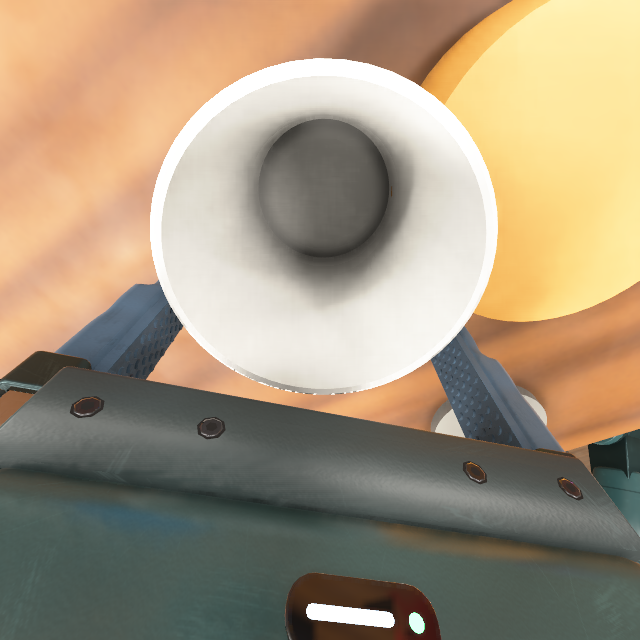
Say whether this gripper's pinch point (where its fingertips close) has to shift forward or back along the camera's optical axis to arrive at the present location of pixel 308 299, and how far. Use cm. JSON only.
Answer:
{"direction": "back", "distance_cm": 3.5}

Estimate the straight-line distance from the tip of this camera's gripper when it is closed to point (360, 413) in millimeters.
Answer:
95

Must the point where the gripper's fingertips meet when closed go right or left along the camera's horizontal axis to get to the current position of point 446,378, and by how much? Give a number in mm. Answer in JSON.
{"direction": "right", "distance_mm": 53}

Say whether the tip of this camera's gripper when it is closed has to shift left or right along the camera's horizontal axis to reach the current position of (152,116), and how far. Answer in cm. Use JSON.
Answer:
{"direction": "left", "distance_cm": 6.8}

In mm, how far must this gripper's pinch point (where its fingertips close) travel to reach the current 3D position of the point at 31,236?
143

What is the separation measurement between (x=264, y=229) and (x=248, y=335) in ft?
0.207

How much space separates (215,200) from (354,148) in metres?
0.066

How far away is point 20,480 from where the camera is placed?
0.043 m

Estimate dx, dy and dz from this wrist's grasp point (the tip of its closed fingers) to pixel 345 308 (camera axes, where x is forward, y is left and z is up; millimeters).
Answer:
(-41, -8, -2)

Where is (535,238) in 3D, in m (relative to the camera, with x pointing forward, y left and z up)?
(0.120, -0.080, 0.030)

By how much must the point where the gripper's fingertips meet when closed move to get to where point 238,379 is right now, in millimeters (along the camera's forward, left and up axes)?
(48, 51, -42)

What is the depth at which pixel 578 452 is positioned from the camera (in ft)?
4.731

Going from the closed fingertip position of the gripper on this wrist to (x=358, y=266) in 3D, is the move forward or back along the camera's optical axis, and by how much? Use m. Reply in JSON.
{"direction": "back", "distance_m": 0.020}

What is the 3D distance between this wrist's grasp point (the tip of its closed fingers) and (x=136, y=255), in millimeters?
95

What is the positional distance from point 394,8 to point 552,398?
21.9cm

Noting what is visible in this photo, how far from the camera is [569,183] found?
109mm

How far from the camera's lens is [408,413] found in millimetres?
214

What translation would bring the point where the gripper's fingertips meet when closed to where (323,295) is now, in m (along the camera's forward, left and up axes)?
(-0.032, 0.000, 0.004)

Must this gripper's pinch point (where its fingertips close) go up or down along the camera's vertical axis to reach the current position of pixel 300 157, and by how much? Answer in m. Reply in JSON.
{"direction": "up", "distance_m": 0.058}

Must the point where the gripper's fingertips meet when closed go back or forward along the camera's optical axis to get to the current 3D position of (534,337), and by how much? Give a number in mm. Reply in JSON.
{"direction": "forward", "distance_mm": 29}
